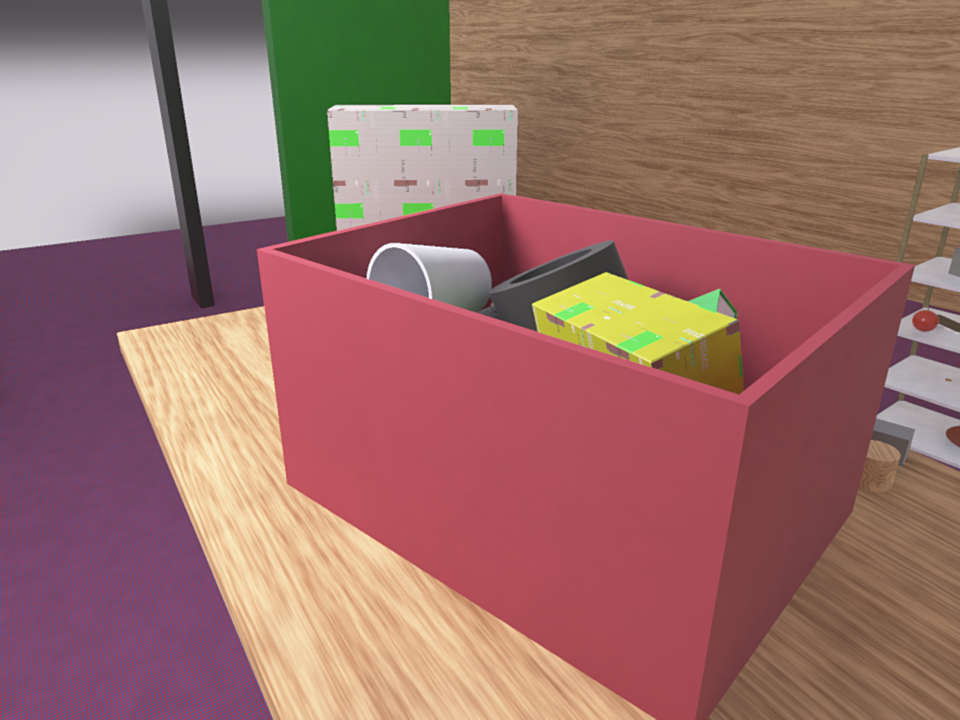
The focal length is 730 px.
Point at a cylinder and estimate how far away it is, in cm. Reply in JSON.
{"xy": [879, 467], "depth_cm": 64.3}
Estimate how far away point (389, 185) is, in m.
0.798
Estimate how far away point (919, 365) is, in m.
2.362
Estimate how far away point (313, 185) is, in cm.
223.0
